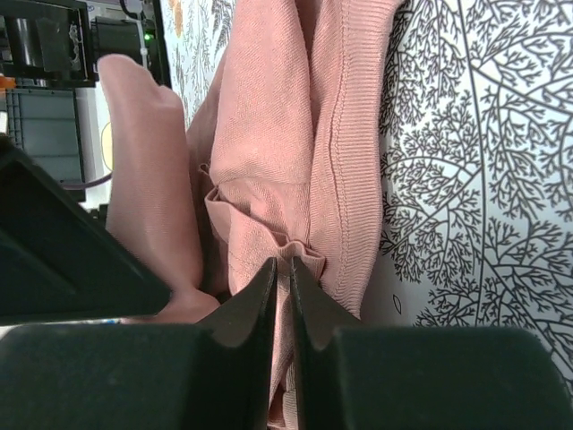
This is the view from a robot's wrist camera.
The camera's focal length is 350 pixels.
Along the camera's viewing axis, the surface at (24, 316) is 125 millimeters out.
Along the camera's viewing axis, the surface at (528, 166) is 69 millimeters out.
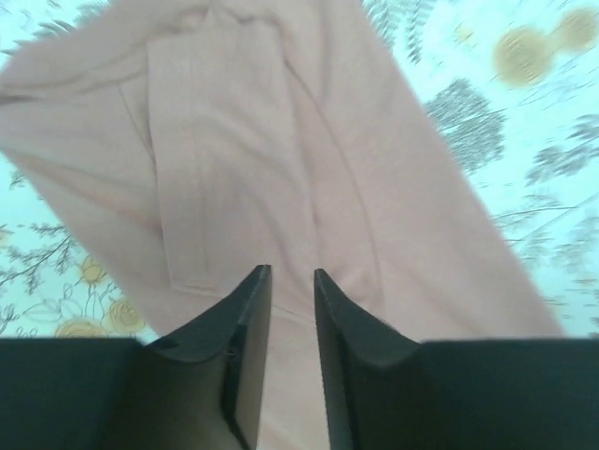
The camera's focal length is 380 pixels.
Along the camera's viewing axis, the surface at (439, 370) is 33 millimeters out.
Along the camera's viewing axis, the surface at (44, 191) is 243 millimeters out.
